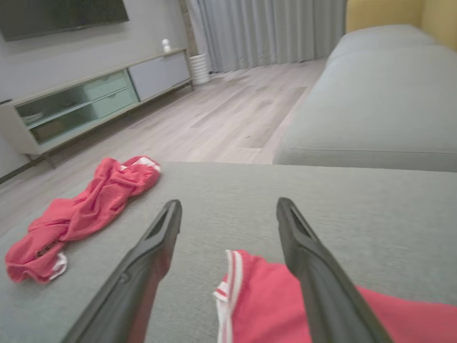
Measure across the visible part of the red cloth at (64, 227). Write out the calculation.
Real size ≈ 28.6 cm
Edges: (10, 278), (142, 156)
Apparent size = √((142 - 10)² + (278 - 156)²) = 180 px
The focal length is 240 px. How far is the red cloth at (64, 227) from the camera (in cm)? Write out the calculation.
Depth = focal length · real size / apparent size = 240 · 28.6 / 180 = 38.1 cm
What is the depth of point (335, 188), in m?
0.337
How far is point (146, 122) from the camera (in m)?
2.313
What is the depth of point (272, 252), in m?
0.265
